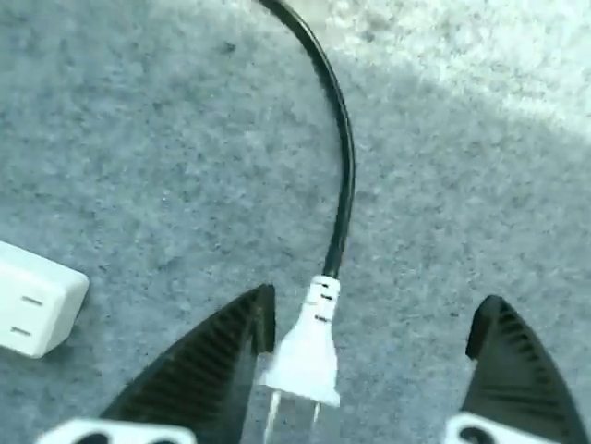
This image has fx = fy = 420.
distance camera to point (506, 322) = 109 mm
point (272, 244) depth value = 166 mm
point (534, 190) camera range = 172 mm
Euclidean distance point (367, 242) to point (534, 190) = 72 mm
